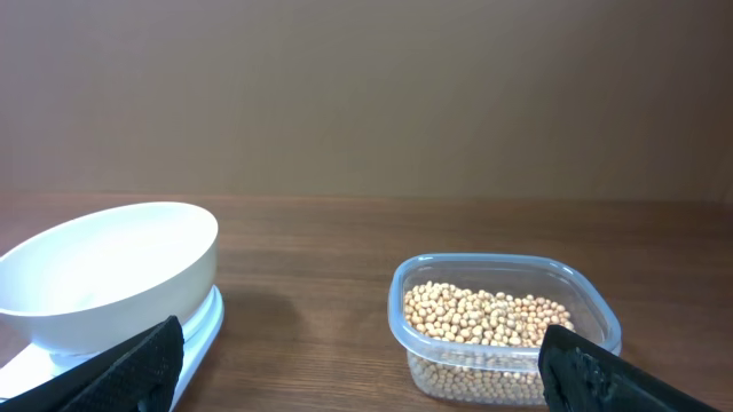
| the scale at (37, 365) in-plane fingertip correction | 0.265 m to the left, 0.171 m down. |
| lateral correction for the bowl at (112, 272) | Left. |
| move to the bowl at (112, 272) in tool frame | 0.247 m to the left, 0.139 m down, 0.228 m forward. |
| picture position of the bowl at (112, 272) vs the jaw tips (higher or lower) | Higher. |
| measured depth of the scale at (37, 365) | 0.299 m. |
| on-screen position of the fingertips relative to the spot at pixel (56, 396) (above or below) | Above. |
